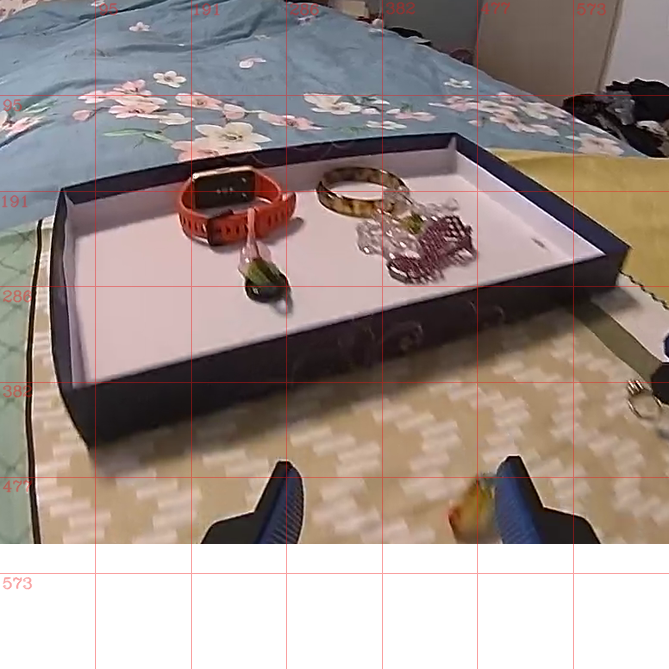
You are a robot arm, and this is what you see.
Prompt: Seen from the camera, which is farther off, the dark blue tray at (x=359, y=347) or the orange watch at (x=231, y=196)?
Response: The orange watch, I'd say.

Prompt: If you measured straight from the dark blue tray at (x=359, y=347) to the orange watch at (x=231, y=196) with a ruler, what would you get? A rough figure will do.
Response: About 17 centimeters, straight-line.

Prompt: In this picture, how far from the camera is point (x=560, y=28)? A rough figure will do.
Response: The depth is 203 centimeters.

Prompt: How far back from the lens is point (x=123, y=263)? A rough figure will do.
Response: It's roughly 29 centimeters from the lens.

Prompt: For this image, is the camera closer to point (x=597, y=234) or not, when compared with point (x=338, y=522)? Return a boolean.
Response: False

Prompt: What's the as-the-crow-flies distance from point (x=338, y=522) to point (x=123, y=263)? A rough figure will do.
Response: Roughly 20 centimeters in a straight line.

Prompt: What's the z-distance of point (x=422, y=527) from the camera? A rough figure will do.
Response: 16 centimeters, roughly.

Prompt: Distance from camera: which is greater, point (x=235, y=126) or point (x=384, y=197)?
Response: Point (x=235, y=126) is further away.

